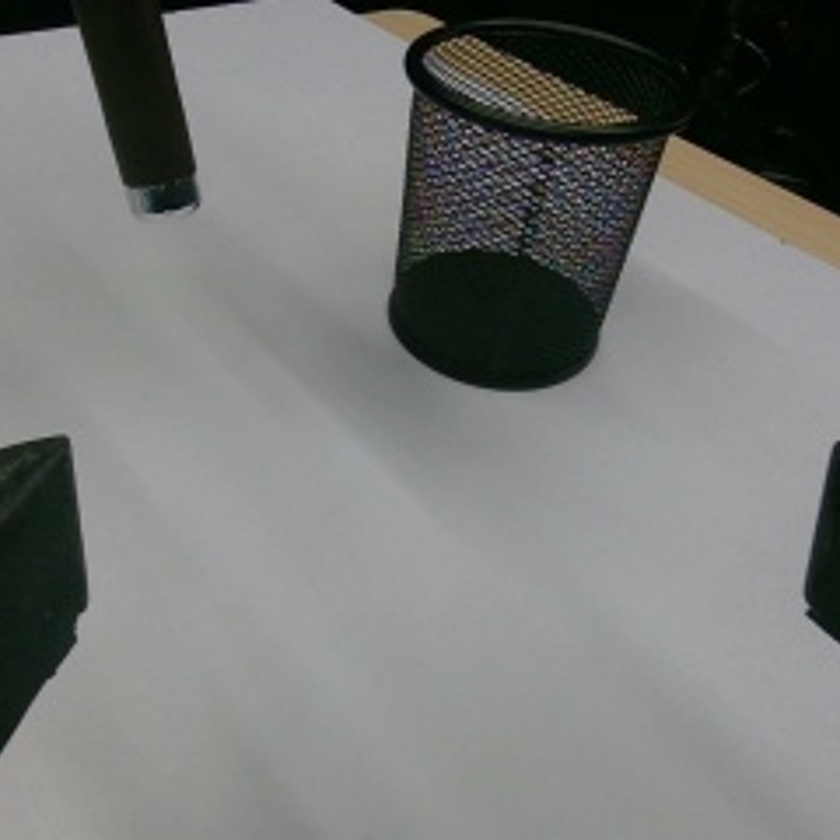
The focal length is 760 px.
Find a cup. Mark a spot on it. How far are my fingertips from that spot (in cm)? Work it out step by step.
Where the fingertips would meet: pixel (439, 477), depth ~ 11.2 cm
Cup: pixel (554, 218), depth ~ 22.3 cm
Forward = object depth - fingertip depth = 22.3 - 11.2 = 11.1 cm
Right of the fingertips ~ 4.3 cm
Down from the fingertips ~ -6.8 cm
Distance = sqrt(forward**2 + right**2 + down**2) = sqrt(11.1**2 + 4.3**2 + (-6.8)**2) = 13.7 cm
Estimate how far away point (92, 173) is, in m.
0.354
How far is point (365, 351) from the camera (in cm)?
27.8
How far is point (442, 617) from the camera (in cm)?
20.2
